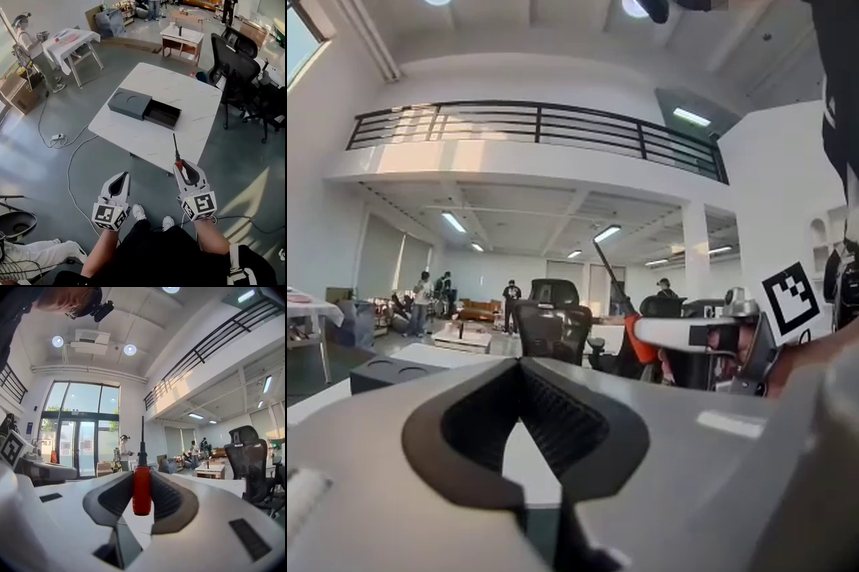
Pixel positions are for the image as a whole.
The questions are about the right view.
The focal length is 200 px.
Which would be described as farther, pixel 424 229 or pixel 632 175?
pixel 424 229

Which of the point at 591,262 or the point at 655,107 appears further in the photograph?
the point at 591,262

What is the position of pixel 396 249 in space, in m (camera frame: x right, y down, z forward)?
(-4.364, -0.829, 3.795)

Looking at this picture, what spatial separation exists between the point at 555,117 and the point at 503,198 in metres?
1.62

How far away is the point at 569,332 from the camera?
4.250 ft

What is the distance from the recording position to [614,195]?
323.9 centimetres

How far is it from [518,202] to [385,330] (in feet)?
13.96

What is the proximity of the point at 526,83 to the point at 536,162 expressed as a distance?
1.94 metres

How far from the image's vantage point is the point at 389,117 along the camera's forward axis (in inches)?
65.97

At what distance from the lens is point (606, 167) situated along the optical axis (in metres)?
2.31

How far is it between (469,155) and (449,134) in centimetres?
73.5

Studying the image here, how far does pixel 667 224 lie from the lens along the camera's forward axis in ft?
13.07

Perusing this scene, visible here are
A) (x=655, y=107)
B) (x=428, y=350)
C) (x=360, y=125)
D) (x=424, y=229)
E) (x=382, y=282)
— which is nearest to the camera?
(x=428, y=350)

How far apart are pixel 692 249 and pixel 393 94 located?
561.6 centimetres

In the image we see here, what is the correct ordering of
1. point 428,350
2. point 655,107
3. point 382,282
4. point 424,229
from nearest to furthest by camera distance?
point 428,350 < point 655,107 < point 382,282 < point 424,229

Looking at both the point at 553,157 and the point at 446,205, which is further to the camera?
the point at 446,205

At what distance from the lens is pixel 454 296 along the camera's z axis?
4938mm

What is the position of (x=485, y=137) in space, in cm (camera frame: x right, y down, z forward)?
(-110.1, -202.4, 214.0)

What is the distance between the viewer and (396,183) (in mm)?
2255

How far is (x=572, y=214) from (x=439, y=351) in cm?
339.9

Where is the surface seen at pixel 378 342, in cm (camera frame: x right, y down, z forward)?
(-378.6, 130.5, 286.0)

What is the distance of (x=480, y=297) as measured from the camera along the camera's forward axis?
5.17 meters

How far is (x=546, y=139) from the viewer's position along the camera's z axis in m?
2.36
